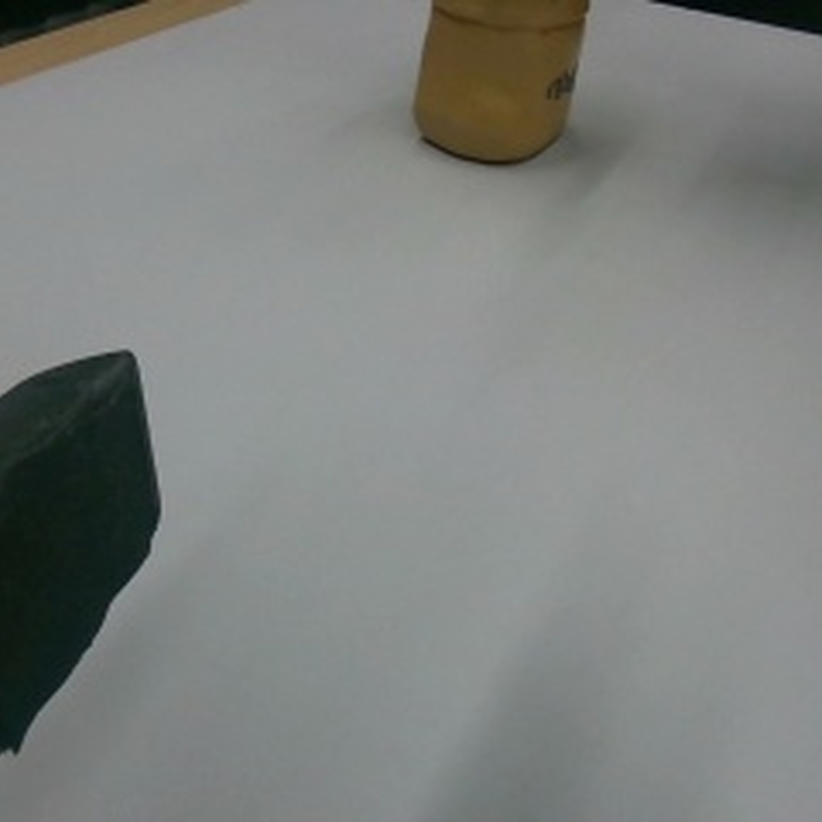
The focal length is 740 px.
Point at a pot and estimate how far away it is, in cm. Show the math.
Pixel: (498, 80)
Edge pixels: (419, 82), (573, 82)
Size in pixels = 573 − 419 = 154 px
Real size ≈ 7.0 cm
Depth = focal length × real size ÷ size in pixels = 740 × 7.0 ÷ 154 = 33.6 cm
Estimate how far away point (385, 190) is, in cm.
32.4
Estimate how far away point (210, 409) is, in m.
0.22
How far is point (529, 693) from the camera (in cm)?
16.4
